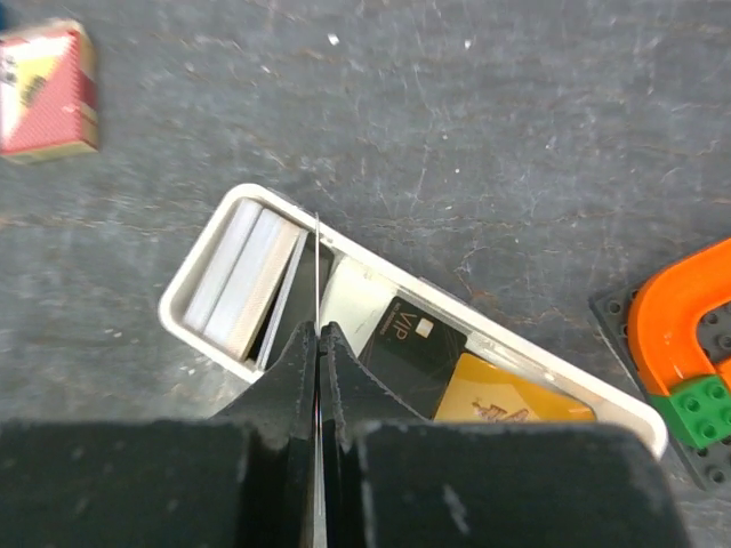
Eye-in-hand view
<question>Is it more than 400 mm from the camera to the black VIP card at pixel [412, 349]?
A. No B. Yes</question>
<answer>A</answer>
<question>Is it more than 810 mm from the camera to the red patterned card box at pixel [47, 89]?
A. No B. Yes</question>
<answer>A</answer>
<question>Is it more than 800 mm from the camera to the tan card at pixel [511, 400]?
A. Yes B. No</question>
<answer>B</answer>
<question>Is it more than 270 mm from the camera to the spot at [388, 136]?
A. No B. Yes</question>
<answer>B</answer>
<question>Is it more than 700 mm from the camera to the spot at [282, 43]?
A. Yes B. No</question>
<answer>B</answer>
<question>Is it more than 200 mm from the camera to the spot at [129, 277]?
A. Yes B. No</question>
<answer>A</answer>
